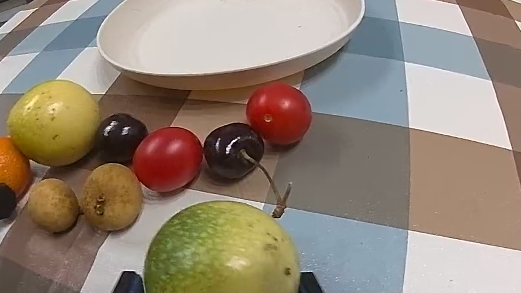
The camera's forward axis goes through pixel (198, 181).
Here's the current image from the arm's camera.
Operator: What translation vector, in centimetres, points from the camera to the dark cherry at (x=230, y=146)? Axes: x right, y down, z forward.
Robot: (0.7, -2.5, 18.6)
